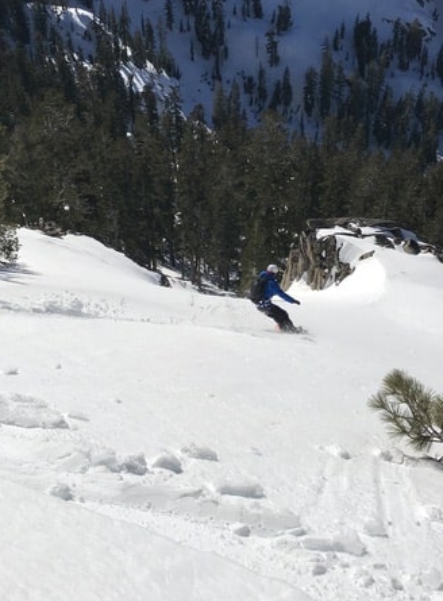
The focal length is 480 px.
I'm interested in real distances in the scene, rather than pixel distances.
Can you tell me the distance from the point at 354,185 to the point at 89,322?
53188 mm

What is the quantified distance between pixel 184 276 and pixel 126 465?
5399cm

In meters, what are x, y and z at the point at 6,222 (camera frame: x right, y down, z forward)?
(-7.62, -2.77, 16.66)

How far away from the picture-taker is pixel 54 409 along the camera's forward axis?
5.08 m

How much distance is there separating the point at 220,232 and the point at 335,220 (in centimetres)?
2211

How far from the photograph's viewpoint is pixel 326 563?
325cm

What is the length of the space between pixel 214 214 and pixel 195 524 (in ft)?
163

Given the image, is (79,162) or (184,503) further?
(79,162)

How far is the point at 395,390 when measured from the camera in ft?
18.6

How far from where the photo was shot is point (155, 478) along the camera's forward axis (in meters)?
4.04

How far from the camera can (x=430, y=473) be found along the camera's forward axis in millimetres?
5156

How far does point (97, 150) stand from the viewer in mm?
50661

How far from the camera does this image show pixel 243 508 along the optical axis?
3.77m

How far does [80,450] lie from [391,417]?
3509 millimetres

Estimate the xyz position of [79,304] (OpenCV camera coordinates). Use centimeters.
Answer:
(-329, 9, 1089)

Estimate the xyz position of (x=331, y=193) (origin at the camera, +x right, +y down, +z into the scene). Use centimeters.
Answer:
(1295, -1260, 5654)

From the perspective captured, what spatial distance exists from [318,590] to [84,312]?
8468 millimetres

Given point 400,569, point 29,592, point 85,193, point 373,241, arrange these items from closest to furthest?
point 29,592
point 400,569
point 373,241
point 85,193

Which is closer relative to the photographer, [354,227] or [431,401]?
[431,401]

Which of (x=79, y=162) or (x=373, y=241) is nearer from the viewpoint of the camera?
(x=373, y=241)

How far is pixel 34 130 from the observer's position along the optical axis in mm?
41570

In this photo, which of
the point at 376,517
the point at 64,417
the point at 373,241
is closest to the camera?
the point at 376,517

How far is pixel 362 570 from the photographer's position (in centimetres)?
323
